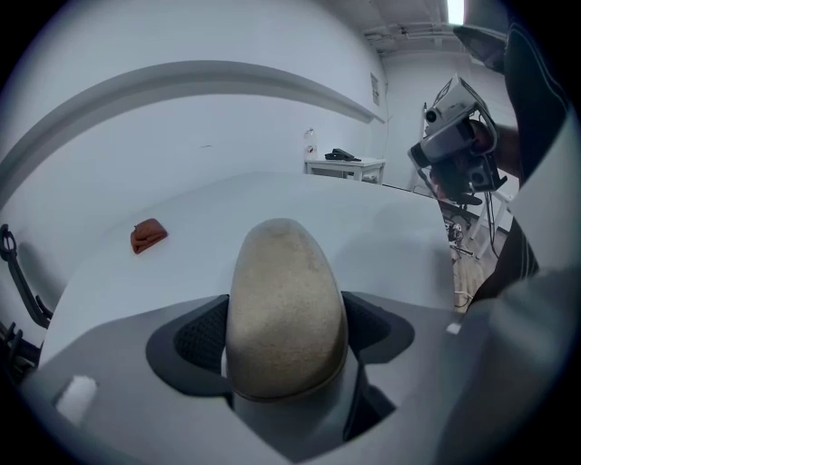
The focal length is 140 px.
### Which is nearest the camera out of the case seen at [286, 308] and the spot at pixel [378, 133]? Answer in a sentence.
In the comparison between the case seen at [286, 308] and the spot at pixel [378, 133], the closer to the camera is the case seen at [286, 308].

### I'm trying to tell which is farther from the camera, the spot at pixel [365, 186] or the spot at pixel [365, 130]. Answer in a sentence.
Out of the spot at pixel [365, 186] and the spot at pixel [365, 130], the one further from the camera is the spot at pixel [365, 130].

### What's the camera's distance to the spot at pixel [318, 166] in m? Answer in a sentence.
The camera's distance to the spot at pixel [318, 166] comes out to 1.192 metres.

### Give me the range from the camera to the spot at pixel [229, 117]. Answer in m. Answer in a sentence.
Along the camera's viewing axis, the spot at pixel [229, 117] is 0.684 metres out.

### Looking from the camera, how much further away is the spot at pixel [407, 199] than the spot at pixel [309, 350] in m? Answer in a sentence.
The offset in depth of the spot at pixel [407, 199] relative to the spot at pixel [309, 350] is 0.234 metres.

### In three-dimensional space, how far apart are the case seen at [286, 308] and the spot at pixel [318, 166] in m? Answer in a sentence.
distance from the case seen at [286, 308] to the spot at pixel [318, 166] is roughly 1.320 metres

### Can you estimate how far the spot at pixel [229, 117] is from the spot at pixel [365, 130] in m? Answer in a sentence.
As the crow flies, the spot at pixel [365, 130] to the spot at pixel [229, 117] is 2.148 metres.

